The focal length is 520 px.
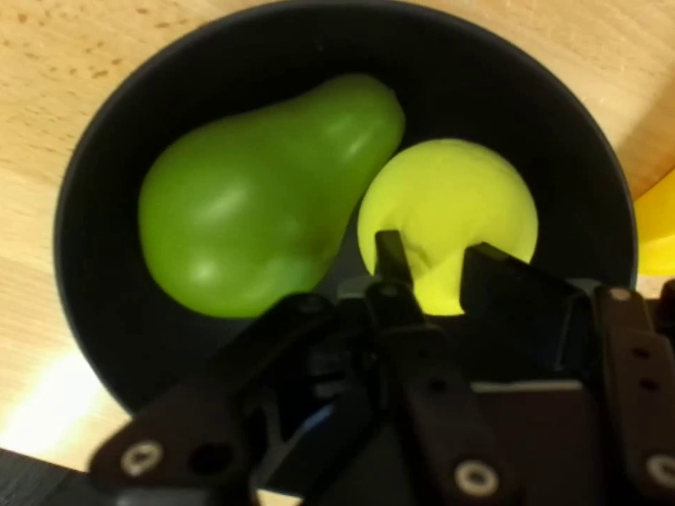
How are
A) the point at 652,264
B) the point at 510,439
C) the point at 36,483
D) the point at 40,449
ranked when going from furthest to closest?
the point at 36,483, the point at 40,449, the point at 652,264, the point at 510,439

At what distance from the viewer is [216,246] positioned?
145 mm

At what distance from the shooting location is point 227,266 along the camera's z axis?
0.147 metres

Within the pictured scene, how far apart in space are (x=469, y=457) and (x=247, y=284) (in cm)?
9.5

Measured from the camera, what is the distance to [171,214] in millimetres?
144

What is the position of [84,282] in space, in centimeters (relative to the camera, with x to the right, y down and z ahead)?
(-7.6, 0.9, 15.9)

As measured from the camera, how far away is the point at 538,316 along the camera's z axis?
0.134 m

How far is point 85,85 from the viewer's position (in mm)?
192

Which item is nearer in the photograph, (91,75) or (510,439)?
(510,439)

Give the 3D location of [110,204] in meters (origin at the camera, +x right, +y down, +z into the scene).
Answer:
(-0.068, -0.014, 0.157)

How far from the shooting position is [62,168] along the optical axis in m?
0.208

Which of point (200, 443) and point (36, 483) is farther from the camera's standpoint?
point (36, 483)

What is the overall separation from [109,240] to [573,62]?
0.167 metres

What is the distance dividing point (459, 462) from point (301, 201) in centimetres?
9.5

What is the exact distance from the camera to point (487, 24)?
176 mm

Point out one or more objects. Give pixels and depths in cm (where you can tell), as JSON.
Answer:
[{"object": "black bowl", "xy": [504, 78]}, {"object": "green pear", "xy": [252, 210], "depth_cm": 14.3}, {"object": "yellow ball", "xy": [455, 179], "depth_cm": 16.5}]

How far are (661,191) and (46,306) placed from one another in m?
0.261

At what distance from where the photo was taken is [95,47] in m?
0.186
